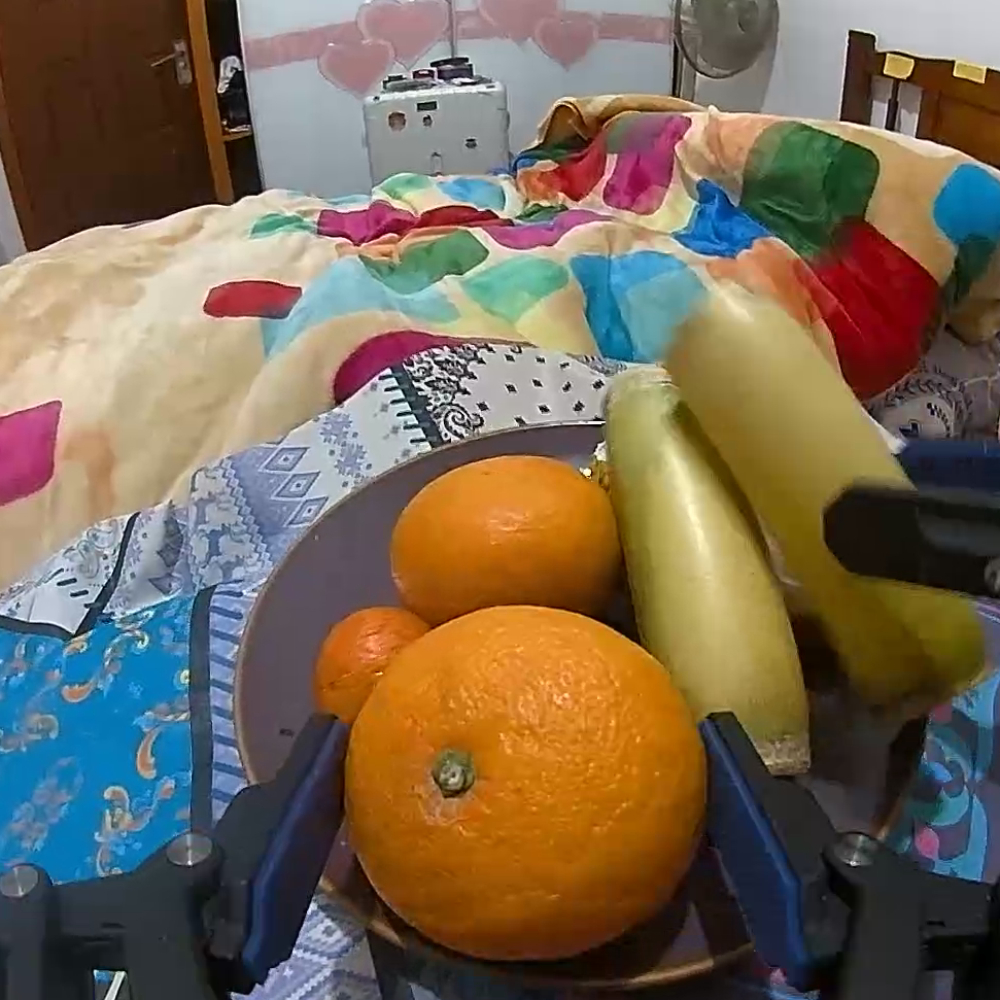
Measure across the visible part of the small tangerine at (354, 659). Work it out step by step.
Physical size ~ 3.2 cm
Endpoints: (315, 708), (398, 606)
Size in pixels = sqrt((398 - 315)**2 + (708 - 606)**2) = 132 px
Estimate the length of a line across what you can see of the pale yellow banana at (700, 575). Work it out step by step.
Physical size ~ 3.4 cm
Endpoints: (630, 592), (768, 559)
Size in pixels = sqrt((768 - 630)**2 + (592 - 559)**2) = 142 px
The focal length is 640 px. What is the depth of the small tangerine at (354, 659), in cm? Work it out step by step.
Depth = focal length * physical size / size in pixels = 640 * 3.2 / 132 = 15.5 cm
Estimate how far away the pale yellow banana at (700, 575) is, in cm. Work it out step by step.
Depth = focal length * physical size / size in pixels = 640 * 3.4 / 142 = 15.3 cm
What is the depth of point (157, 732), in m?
0.169
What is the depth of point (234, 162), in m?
1.471
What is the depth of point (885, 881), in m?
0.065
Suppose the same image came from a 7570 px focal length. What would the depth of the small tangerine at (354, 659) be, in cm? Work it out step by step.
Depth = focal length * physical size / size in pixels = 7570 * 3.2 / 132 = 183.5 cm
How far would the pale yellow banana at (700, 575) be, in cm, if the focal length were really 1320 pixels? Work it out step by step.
Depth = focal length * physical size / size in pixels = 1320 * 3.4 / 142 = 31.6 cm
